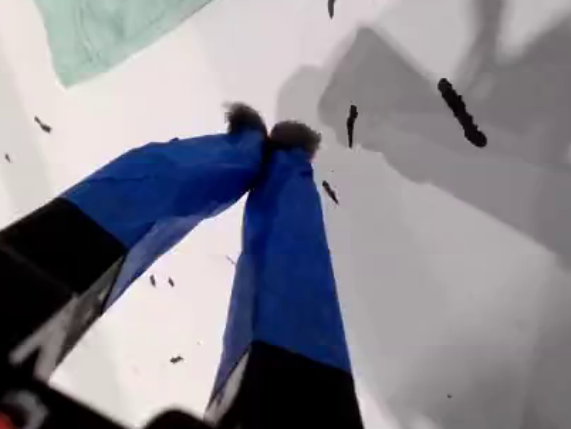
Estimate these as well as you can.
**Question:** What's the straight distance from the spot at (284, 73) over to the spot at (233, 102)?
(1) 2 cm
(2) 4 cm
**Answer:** 1

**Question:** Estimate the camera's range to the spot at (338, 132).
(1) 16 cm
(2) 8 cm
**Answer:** 1

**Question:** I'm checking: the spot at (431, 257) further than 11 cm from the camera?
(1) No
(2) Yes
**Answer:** 2

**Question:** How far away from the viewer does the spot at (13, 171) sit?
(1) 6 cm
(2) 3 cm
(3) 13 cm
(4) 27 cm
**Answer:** 4

